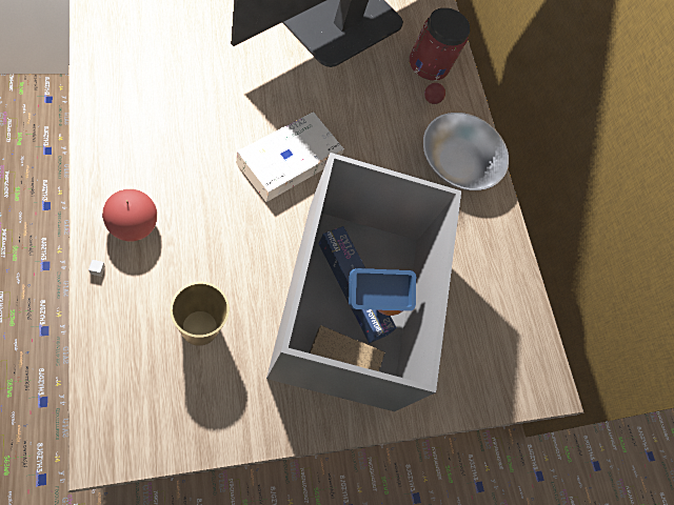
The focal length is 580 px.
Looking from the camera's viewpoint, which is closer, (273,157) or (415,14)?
(273,157)

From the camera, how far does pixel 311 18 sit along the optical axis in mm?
1142

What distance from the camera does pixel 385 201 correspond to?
913 mm

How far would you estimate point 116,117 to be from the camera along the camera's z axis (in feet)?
3.205

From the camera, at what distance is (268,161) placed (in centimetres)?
96.4

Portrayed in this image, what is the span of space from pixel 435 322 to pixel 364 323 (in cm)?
14.5

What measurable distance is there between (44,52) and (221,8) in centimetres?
81.6

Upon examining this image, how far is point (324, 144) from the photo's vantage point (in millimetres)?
1001

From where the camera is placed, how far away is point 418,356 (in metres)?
0.818

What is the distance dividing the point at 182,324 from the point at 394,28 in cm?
72.8

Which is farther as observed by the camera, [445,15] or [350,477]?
[350,477]

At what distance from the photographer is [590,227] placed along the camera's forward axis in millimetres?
1304

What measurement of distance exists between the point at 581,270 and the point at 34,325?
1.325 m

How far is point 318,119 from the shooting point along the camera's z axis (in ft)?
3.342

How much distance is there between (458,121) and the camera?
109.3cm

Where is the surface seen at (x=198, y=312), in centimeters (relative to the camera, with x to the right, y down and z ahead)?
(-20.9, 9.1, 87.4)

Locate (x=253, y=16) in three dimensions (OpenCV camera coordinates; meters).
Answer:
(-0.137, -0.386, 0.952)

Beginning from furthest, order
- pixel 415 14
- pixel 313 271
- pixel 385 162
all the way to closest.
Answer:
pixel 415 14 → pixel 385 162 → pixel 313 271

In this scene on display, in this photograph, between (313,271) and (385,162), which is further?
(385,162)

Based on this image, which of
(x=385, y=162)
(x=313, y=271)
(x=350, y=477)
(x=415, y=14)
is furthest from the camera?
(x=350, y=477)

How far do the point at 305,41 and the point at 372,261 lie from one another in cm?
45.8

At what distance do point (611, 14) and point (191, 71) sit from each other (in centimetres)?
84.5

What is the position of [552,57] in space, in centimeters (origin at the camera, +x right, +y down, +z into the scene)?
(50.4, -45.8, 138.8)
